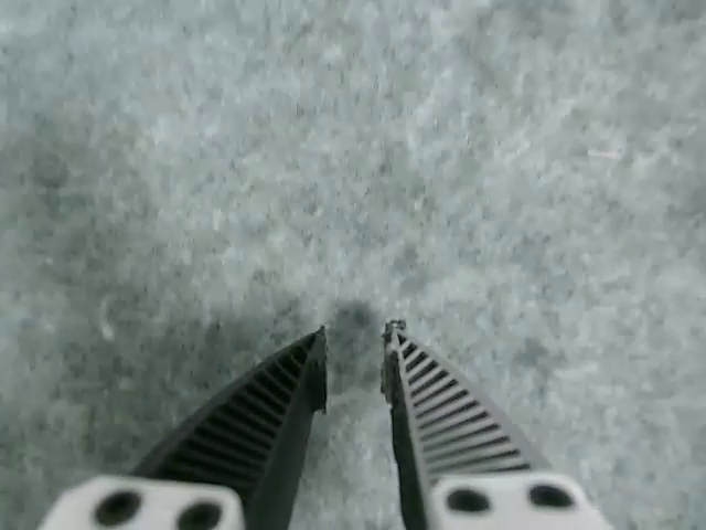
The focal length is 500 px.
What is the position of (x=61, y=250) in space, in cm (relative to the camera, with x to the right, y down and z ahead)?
(-8.6, -0.5, 14.6)

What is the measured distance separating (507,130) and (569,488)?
3.65 inches

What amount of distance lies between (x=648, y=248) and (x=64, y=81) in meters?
0.173

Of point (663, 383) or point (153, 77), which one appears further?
point (153, 77)

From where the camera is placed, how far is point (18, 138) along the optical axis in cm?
15.3

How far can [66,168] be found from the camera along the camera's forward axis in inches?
5.86

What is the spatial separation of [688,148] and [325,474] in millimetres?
126

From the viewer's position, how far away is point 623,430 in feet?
0.402

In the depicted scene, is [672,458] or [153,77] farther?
[153,77]

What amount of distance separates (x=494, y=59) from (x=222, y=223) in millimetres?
88

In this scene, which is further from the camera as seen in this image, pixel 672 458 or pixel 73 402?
pixel 73 402

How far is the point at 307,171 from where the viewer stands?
0.140 meters

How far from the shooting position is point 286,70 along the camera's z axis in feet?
0.472

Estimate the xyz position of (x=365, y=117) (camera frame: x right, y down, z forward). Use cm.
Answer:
(0.3, -4.1, 13.9)

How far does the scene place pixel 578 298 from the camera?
0.416 ft

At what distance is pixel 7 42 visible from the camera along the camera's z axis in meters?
0.159

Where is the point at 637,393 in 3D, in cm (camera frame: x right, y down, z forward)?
(7.0, 3.1, 12.3)

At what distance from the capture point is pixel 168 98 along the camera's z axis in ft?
0.484

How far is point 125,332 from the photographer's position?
14.1 centimetres

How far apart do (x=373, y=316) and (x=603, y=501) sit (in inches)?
2.83
